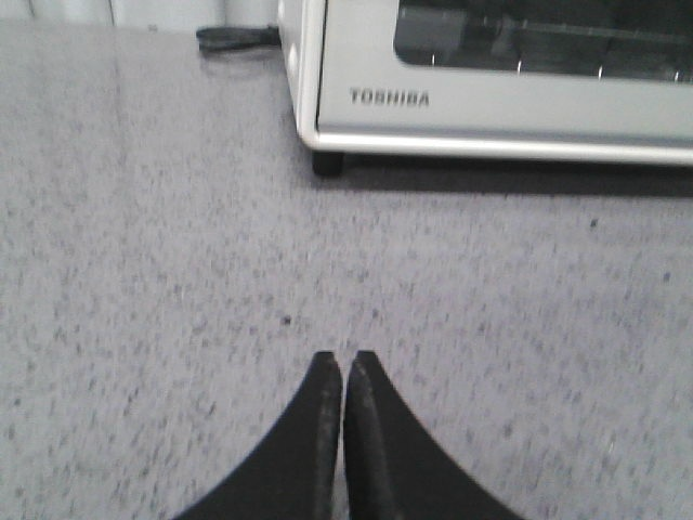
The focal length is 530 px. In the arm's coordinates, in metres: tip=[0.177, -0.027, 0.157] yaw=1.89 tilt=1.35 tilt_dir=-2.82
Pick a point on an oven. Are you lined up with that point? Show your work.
Oven: at (487, 98)
Where the gripper would land if lowered vertically: (340, 516)
Gap right in the image ≈ 0.072 m
Gap up in the image ≈ 0.185 m
Image right, in the arm's axes = (cos(yaw), sin(yaw)) = (cos(1.89), sin(1.89)) = (-0.314, 0.949)
Image up, in the arm's axes = (-sin(yaw), cos(yaw)) = (-0.949, -0.314)
Move = gap right × image right + gap up × image up = 0.072 × (-0.314, 0.949) + 0.185 × (-0.949, -0.314) = (-0.198, 0.010) m
Target = tip + move = (0.177, -0.027) + (-0.198, 0.010) = (-0.021, -0.017) m
Length of the move = √((-0.198)² + 0.010²) = 0.198 m
Lined up (within 0.02 m)? 0.198 ≥ 0.02, so no
